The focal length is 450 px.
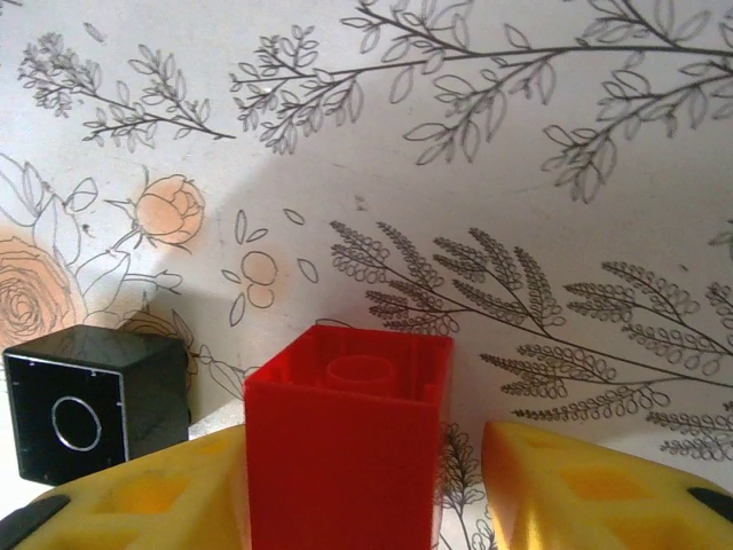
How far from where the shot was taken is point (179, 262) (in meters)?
0.107

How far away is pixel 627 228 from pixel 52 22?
13.4 cm

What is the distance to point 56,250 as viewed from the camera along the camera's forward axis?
0.381ft

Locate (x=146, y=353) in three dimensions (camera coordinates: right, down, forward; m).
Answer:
(-0.048, 0.017, 0.096)

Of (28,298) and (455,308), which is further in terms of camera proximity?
(28,298)

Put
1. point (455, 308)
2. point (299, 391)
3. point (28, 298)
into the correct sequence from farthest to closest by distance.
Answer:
point (28, 298) → point (455, 308) → point (299, 391)

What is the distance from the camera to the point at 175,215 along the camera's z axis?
105mm

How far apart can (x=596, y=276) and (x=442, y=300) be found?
0.097 feet

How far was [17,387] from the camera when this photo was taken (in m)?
0.096

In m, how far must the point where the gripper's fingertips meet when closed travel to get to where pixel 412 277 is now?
0.036

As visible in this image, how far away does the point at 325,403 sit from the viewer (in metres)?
0.069

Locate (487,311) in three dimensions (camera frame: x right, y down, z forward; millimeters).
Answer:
(24, 7, 91)

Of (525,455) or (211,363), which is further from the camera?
(211,363)

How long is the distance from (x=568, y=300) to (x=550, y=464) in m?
0.032

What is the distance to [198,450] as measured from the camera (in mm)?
78

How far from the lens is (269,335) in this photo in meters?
0.105

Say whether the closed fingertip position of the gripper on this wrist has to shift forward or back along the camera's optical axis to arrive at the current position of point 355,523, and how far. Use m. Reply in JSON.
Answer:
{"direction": "back", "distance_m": 0.021}

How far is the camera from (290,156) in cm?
9.5

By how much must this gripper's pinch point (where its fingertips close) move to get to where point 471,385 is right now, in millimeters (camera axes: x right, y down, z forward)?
(20, -12, 2)

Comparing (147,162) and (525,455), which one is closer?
(525,455)

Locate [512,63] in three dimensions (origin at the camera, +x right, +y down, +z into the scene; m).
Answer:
(0.026, -0.039, 0.082)

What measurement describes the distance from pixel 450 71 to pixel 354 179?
0.028 metres

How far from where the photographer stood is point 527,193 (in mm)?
85

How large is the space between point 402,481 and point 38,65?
0.124m

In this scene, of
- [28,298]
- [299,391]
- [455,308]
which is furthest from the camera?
[28,298]

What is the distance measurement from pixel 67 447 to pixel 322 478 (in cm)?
6.4

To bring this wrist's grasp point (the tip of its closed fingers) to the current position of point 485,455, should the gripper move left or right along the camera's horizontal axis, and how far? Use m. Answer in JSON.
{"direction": "right", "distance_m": 0.023}
